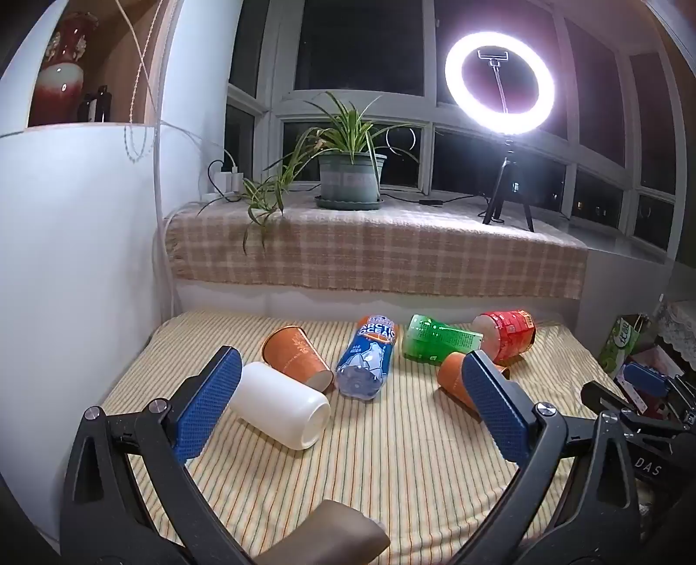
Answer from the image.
1. Please determine how far apart the point at (x=496, y=99) and the point at (x=517, y=100) are. Measure in inches. A rough figure will do.
2 in
2. Can you tell how far the point at (x=493, y=226) is from the camera, in inches? A rough figure will do.
19 in
3. How much distance separates the camera from the point at (x=517, y=100), in inches? A rough figure will do.
16 in
